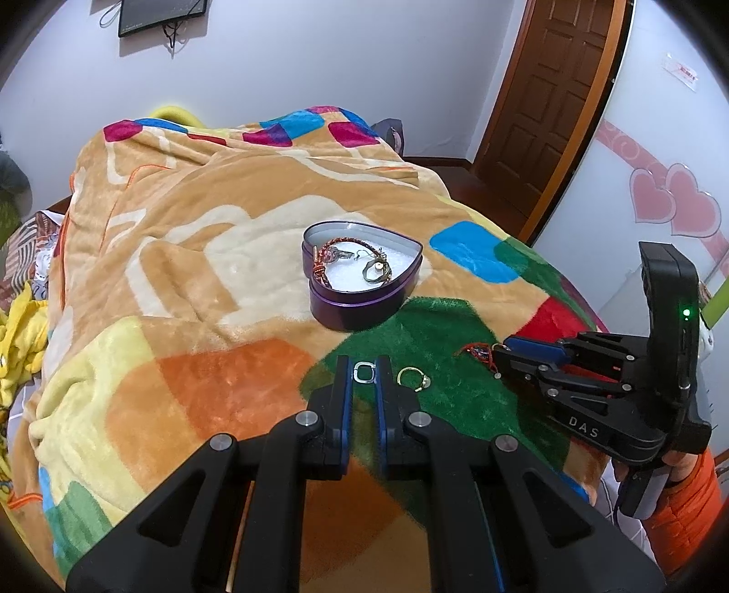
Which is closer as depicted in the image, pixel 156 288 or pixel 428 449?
pixel 428 449

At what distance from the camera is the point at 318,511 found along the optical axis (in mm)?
98

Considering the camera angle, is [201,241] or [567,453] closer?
[567,453]

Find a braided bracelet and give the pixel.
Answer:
(328, 255)

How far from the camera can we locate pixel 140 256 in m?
0.199

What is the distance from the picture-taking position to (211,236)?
0.242 meters

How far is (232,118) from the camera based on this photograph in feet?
3.429

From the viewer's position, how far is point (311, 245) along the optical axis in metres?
0.217

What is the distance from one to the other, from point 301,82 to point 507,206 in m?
1.576

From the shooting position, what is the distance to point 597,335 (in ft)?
0.552

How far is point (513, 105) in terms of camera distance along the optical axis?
56.48 inches

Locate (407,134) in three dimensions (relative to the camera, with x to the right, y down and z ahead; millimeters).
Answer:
(277, -1045, 1612)

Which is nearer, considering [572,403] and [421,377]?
[572,403]

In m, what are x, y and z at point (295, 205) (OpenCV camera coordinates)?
(-0.076, -0.096, 0.287)

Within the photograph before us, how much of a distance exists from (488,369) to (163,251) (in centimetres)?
29.6

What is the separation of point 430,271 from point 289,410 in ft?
0.596

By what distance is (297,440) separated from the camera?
6.9cm

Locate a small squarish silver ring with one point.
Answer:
[363,372]

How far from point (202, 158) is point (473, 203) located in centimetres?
166.5
